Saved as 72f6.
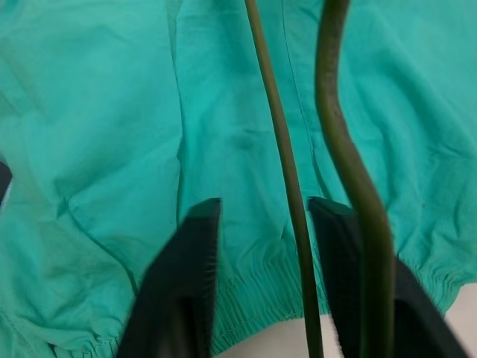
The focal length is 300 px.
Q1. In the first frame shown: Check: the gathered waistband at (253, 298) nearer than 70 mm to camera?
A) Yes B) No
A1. B

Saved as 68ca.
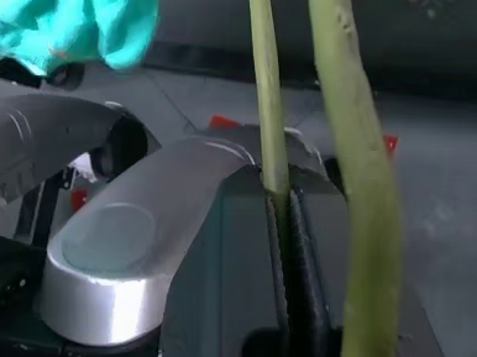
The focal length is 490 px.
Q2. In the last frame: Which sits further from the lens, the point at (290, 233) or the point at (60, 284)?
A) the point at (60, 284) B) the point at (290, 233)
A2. A

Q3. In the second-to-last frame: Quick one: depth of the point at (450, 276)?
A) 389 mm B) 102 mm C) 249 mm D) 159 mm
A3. D

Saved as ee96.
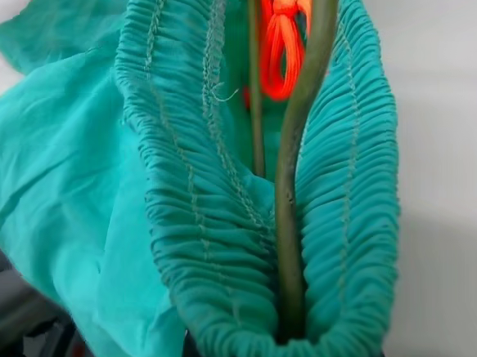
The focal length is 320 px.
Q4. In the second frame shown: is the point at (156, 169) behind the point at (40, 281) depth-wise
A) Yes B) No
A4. A

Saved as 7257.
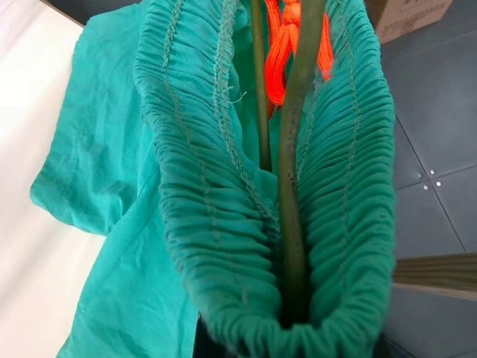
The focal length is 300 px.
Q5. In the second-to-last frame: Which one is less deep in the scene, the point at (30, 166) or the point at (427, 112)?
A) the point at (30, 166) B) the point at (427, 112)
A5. A

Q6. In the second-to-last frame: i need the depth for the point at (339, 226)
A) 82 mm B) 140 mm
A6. A

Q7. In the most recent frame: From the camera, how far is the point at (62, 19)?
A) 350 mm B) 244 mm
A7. A

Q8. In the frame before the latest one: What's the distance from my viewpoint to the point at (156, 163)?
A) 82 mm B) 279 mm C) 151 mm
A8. A

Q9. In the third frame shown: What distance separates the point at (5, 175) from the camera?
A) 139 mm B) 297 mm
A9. A

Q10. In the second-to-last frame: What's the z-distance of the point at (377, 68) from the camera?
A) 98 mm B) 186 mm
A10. A

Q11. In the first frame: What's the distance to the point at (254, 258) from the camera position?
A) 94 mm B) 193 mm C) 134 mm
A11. C

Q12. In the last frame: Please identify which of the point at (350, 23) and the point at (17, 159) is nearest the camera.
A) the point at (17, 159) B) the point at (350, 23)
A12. B

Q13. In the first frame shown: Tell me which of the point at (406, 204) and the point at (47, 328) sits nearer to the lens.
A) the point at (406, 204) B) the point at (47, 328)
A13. B

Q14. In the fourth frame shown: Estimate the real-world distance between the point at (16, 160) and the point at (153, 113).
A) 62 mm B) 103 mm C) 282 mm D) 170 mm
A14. C

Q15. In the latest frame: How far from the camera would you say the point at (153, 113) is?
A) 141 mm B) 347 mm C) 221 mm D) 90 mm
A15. D

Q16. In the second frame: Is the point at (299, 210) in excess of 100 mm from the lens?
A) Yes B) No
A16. B

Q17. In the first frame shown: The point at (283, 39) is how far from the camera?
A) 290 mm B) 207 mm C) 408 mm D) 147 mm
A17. D

